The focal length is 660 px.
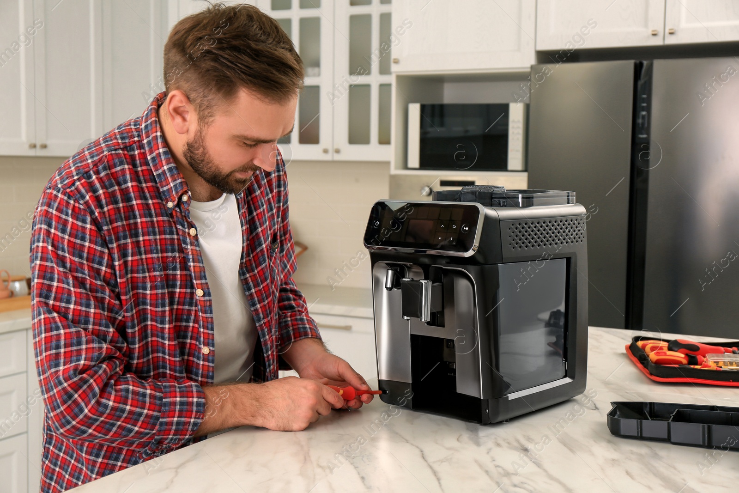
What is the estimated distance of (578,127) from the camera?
253cm

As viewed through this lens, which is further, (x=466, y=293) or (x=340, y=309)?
(x=340, y=309)

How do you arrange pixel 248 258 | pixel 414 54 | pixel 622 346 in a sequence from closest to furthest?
pixel 248 258, pixel 622 346, pixel 414 54

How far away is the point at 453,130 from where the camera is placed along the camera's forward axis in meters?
2.79

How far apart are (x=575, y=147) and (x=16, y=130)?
7.21ft

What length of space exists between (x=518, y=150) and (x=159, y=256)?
1876 mm

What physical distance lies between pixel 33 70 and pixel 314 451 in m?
2.31

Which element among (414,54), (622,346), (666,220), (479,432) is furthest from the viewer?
(414,54)

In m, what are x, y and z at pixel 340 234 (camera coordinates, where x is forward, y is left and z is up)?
(3.52, 0.15, 0.06)

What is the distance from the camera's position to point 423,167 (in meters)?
2.91

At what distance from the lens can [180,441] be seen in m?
1.10

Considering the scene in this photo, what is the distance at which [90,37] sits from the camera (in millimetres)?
2859

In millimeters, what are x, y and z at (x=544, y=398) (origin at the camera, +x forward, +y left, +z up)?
(1163, -310, -268)

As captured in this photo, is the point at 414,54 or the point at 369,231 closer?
the point at 369,231

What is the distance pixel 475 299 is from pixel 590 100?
1706 millimetres

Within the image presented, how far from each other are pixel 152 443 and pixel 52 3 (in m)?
2.27

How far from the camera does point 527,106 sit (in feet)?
8.84

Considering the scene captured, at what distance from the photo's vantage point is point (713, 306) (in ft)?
7.78

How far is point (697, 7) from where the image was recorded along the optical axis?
238cm

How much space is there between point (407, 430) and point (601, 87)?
1.86 meters

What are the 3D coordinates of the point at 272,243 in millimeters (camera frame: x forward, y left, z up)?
(1433, 211, 7)

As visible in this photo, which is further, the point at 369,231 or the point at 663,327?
the point at 663,327

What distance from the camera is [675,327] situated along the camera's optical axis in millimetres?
2410
